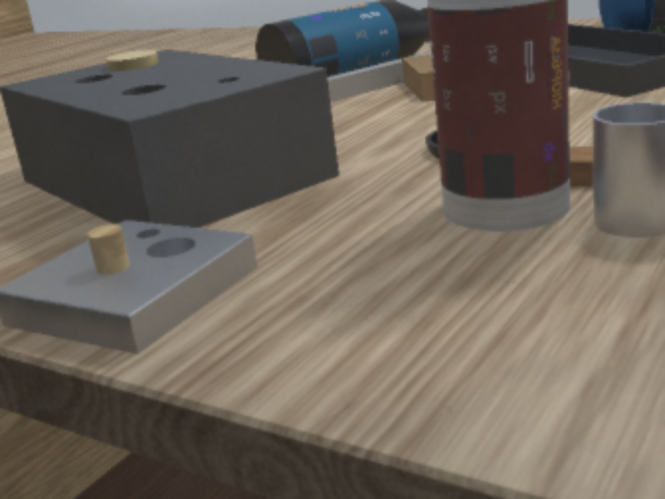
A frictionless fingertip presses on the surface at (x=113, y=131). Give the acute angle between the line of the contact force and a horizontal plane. 0 deg
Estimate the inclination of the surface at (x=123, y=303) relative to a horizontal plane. 1 deg
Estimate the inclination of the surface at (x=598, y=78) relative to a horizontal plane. 90 deg
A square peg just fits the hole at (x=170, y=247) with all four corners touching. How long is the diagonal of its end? 0.020 meters
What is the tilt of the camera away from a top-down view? 67 deg
